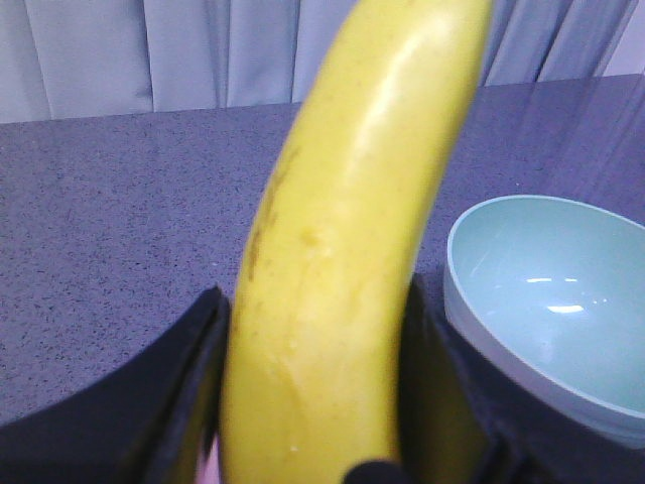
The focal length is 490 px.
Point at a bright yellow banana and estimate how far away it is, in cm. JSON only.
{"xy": [309, 388], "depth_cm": 9.1}
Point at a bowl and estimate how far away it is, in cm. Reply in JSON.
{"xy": [545, 272], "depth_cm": 42.0}
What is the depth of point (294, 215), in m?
0.098
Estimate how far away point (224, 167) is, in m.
0.556
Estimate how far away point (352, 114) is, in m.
0.101
